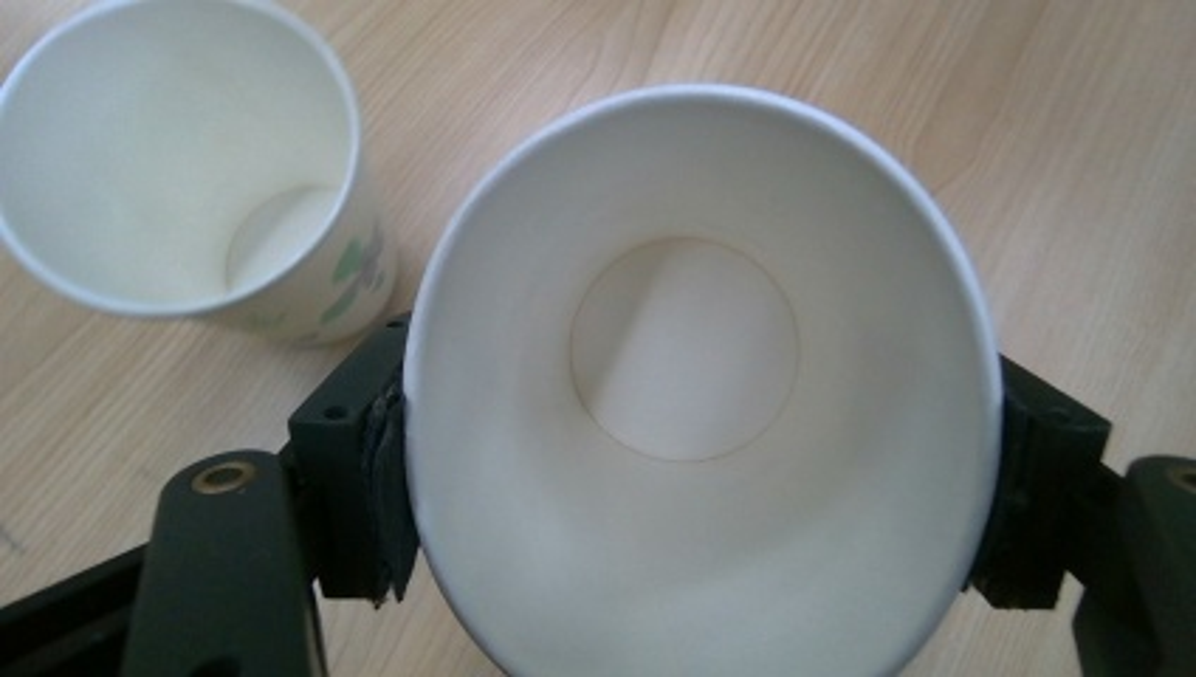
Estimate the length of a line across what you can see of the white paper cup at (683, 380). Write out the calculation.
Actual span ≈ 7.1 cm
Opposite edges: (407, 380), (997, 380)
Apparent span = 997 - 407 = 590 px
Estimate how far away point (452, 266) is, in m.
0.077
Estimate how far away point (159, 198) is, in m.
0.160
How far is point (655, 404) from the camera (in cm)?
12.9
